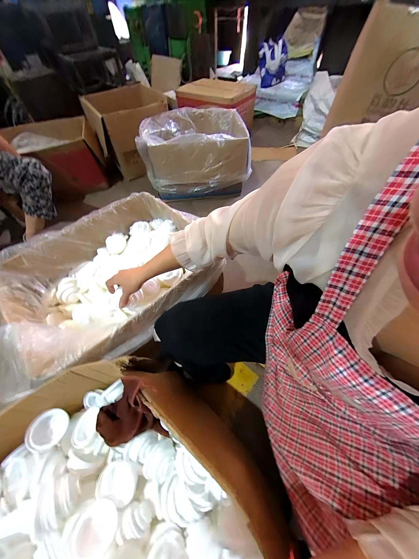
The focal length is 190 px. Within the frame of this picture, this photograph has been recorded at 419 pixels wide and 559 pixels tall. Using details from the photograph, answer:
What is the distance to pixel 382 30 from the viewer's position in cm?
56.8

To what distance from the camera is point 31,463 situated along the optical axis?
0.389 metres

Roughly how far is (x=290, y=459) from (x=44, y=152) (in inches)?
66.06

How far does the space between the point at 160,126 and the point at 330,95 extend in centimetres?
152.9

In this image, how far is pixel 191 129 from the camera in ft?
4.254

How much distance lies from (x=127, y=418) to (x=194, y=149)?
1.165m

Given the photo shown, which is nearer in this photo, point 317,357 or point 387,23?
point 317,357

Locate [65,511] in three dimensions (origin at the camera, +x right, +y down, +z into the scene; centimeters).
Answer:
(-26.7, 43.0, 35.3)

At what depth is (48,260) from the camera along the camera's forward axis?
661mm

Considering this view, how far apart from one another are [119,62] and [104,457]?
258.5 cm

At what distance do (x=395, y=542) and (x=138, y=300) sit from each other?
572mm

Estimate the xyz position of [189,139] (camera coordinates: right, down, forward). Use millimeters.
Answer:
(-104, -732, 993)

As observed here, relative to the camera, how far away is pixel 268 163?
1.558 meters

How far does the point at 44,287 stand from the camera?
0.651 meters

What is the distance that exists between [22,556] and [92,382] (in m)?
0.276

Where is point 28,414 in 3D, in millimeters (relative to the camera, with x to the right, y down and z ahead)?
(-393, 293, 412)

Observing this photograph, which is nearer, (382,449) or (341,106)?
(382,449)

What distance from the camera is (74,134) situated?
4.436 feet

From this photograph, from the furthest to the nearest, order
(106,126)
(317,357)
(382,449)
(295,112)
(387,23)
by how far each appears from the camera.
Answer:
(295,112), (106,126), (387,23), (382,449), (317,357)

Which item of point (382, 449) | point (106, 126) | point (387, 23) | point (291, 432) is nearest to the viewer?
point (382, 449)

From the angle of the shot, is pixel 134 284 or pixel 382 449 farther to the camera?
pixel 134 284

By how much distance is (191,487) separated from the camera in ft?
1.234

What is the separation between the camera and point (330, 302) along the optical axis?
22.5cm
